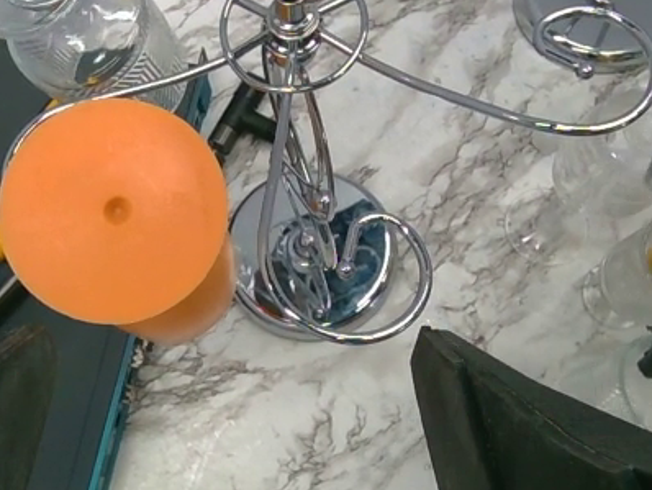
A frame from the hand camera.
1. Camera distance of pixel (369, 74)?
That's 60.8 cm.
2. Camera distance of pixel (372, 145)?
That's 58.7 cm.
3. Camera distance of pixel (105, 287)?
That's 20.2 cm.
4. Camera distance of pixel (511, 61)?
That's 61.3 cm.
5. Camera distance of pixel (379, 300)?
That's 53.7 cm.
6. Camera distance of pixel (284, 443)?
That's 50.9 cm.
